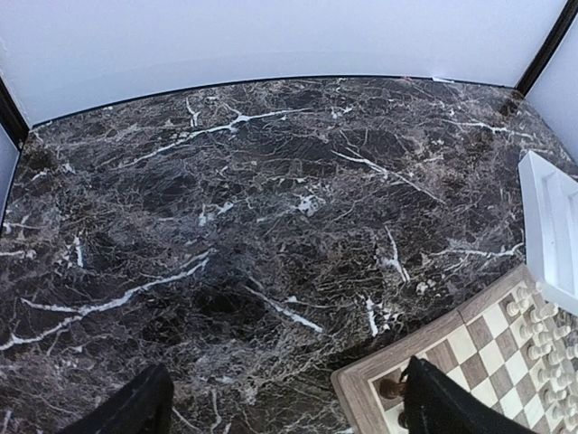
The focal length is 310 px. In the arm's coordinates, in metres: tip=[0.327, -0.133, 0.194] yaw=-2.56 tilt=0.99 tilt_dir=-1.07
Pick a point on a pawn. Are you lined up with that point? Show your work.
Pawn: pixel (515, 307)
Spot straight below the gripper: (262, 390)
Offset right in the picture ≈ 0.276 m
Offset up in the picture ≈ 0.053 m
Picture right, in the arm's axes = (cos(yaw), sin(yaw)) = (cos(-2.56), sin(-2.56)) = (-0.836, -0.549)
Picture up, in the arm's axes = (-sin(yaw), cos(yaw)) = (0.549, -0.836)
Move = offset right * picture right + offset up * picture up = 0.276 * (-0.836, -0.549) + 0.053 * (0.549, -0.836) = (-0.202, -0.196) m
New position = tip + move = (0.327, -0.133) + (-0.202, -0.196) = (0.125, -0.329) m
Distance to move = sqrt((-0.202)^2 + (-0.196)^2) = 0.281 m
Lined up (within 0.02 m)? 0.281 >= 0.02, so no
